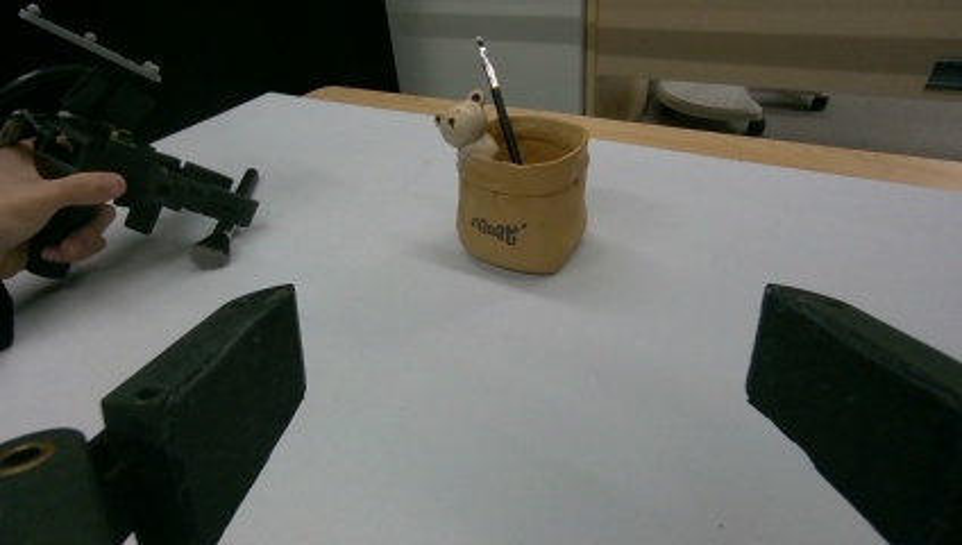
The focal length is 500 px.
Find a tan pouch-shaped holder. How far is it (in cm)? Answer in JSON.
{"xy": [522, 210], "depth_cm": 28.0}
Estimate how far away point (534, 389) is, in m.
0.242
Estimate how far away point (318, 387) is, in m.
0.258
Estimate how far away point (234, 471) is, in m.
0.068
